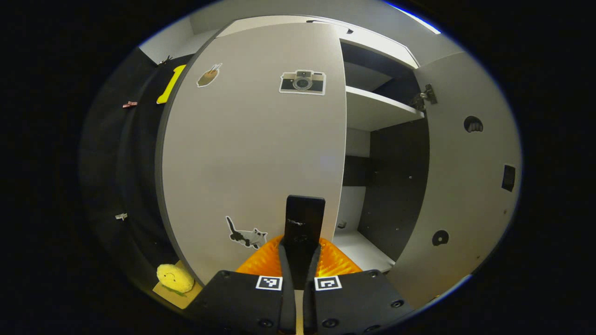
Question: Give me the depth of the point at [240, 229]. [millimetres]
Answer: 172 millimetres

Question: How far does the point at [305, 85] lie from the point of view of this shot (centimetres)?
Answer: 16.5 centimetres

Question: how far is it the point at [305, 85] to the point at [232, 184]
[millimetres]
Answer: 170 millimetres

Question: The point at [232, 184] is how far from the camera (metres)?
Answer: 0.166 metres

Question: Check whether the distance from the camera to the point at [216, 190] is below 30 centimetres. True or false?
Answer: true

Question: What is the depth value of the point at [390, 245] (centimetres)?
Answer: 31.4 centimetres

